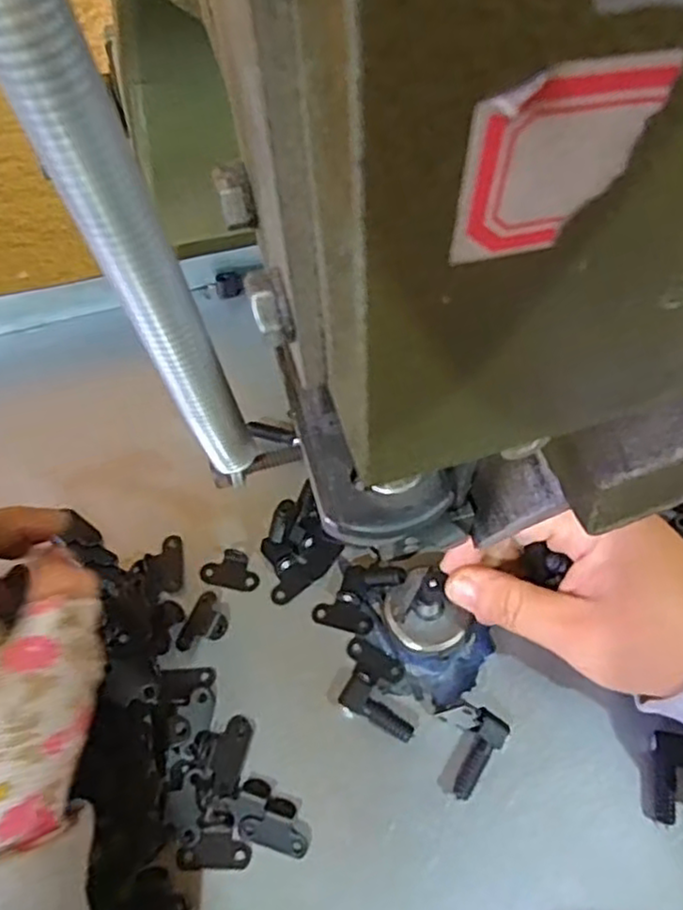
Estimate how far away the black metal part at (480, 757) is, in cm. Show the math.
Opposite edges: (490, 711), (461, 801)
True span: about 4.1 cm
Span in pixels = sqrt((490 - 461)^2 + (801 - 711)^2) = 95 px
Focal length: about 680 px
Depth = focal length * true span / span in pixels = 680 * 4.1 / 95 = 29.3 cm
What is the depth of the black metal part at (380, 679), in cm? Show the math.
Opposite edges: (355, 637), (406, 742)
True span: about 5.3 cm
Span in pixels = sqrt((406 - 355)^2 + (742 - 637)^2) = 117 px
Depth = focal length * true span / span in pixels = 680 * 5.3 / 117 = 30.8 cm
